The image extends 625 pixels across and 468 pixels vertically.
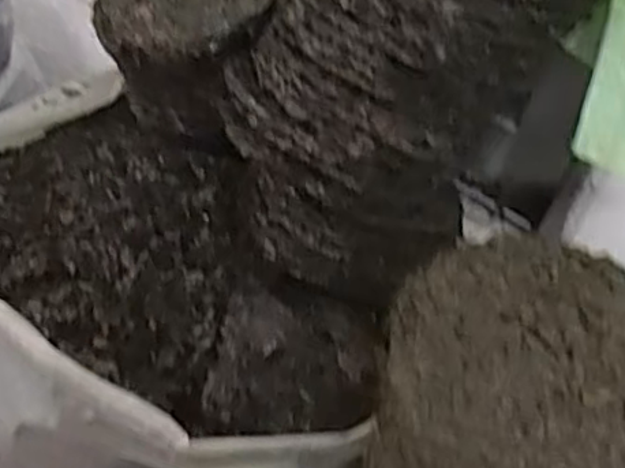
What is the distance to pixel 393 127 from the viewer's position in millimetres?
635

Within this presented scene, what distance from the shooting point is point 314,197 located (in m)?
0.66

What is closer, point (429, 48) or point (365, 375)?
point (429, 48)

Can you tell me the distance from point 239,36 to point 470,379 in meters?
0.40

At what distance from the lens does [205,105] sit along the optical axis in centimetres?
78.4

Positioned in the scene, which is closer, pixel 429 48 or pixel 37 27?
pixel 429 48

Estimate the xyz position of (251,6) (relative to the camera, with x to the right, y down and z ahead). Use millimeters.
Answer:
(-56, -206, 743)

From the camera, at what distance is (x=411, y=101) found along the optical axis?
0.65 m

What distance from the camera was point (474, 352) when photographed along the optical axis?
1.602ft

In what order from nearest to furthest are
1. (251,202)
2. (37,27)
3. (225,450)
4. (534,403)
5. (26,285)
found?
(534,403) → (225,450) → (26,285) → (251,202) → (37,27)

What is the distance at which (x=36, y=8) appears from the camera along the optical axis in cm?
99.7

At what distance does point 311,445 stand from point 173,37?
1.232 feet

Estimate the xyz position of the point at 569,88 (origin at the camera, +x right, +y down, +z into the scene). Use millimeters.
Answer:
(244, -140, 819)

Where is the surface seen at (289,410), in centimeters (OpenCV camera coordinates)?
(-1.9, 14.0, 65.9)

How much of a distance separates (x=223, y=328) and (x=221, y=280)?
43 millimetres

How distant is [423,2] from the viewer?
0.61m

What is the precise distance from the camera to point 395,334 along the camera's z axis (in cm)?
49.0

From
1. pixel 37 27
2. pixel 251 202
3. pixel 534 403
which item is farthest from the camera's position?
pixel 37 27

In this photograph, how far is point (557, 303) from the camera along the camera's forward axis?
521mm

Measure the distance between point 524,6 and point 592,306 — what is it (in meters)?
0.23

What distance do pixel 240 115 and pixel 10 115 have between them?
358 mm

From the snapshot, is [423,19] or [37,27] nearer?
[423,19]

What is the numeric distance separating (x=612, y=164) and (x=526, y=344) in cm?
29.3
